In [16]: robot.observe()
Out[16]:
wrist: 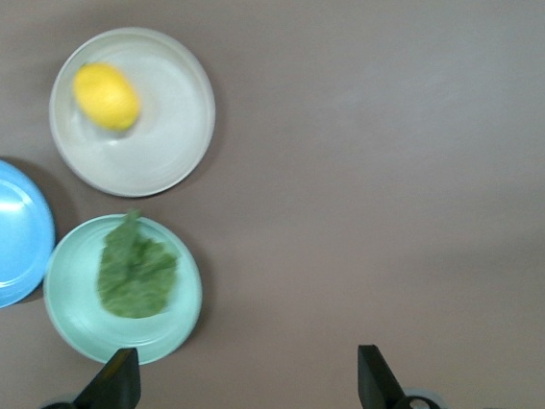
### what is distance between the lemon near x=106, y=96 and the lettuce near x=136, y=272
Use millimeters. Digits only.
210

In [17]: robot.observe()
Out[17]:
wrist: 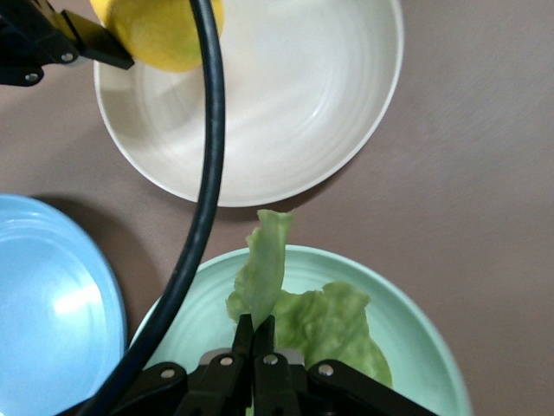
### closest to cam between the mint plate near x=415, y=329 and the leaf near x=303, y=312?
leaf

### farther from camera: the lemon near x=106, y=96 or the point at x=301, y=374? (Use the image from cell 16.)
point at x=301, y=374

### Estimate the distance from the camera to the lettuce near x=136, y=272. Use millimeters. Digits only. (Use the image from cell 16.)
462

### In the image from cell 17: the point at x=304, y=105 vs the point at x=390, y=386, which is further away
point at x=304, y=105

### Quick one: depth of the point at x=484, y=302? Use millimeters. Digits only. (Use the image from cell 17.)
207

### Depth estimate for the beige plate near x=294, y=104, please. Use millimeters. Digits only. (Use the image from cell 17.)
222

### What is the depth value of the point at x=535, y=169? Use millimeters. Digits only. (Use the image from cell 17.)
209

